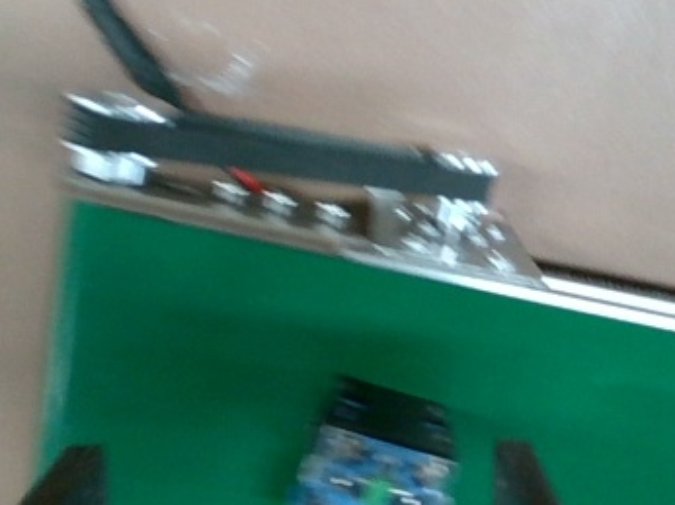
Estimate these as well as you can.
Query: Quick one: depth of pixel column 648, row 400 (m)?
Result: 0.213 metres.
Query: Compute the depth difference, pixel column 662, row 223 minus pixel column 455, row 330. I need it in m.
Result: 0.057 metres.
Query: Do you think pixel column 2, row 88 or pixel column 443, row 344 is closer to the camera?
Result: Pixel column 443, row 344.
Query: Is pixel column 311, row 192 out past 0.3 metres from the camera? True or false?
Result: False.
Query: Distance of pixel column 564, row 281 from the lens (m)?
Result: 0.217 metres.
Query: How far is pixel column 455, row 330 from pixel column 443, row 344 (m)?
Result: 0.005 metres.
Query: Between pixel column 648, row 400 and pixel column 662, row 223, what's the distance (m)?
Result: 0.080 metres.
